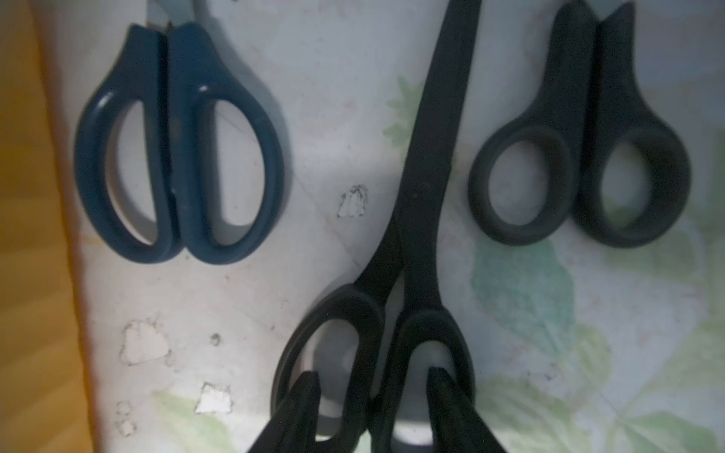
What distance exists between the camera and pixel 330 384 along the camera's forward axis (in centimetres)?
9.8

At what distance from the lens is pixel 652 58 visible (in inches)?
3.10

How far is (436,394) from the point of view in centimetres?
8.1

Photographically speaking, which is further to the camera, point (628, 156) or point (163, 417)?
point (163, 417)

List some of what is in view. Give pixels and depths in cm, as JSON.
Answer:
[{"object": "short black scissors", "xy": [580, 157], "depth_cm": 7.9}, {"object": "blue-handled scissors", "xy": [180, 145], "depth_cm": 8.0}, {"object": "long black scissors", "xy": [424, 235], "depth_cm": 8.6}]

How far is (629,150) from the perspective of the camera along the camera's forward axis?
0.082 m

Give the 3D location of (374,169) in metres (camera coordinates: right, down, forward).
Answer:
(0.004, -0.020, 0.087)

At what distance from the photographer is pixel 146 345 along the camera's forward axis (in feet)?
0.332

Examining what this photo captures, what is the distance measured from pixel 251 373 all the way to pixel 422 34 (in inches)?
5.05

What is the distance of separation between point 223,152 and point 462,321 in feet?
0.335

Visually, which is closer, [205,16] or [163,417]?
[205,16]

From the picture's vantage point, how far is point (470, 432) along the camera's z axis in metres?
0.063

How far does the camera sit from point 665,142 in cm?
7.7

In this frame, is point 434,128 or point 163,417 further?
point 163,417

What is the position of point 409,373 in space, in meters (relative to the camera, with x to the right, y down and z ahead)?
(0.017, 0.048, 0.094)

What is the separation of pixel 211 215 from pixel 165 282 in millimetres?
31

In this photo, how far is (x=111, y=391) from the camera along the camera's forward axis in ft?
0.343
